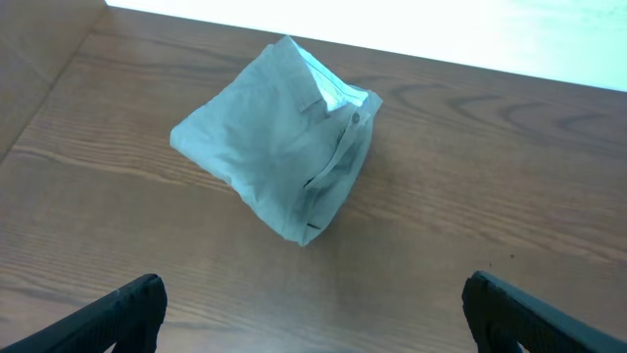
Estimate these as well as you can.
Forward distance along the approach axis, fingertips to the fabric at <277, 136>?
41.5 centimeters.
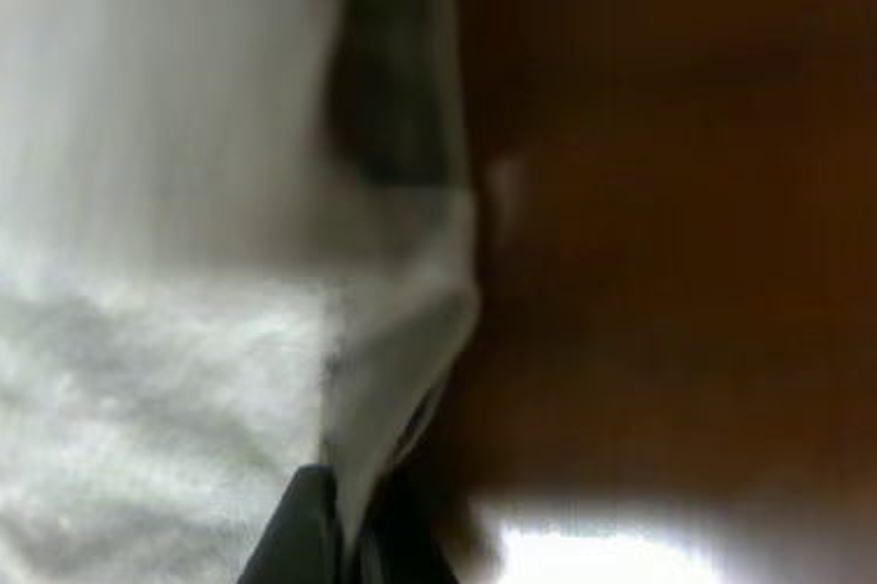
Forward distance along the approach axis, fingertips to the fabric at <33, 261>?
3.7 centimeters.
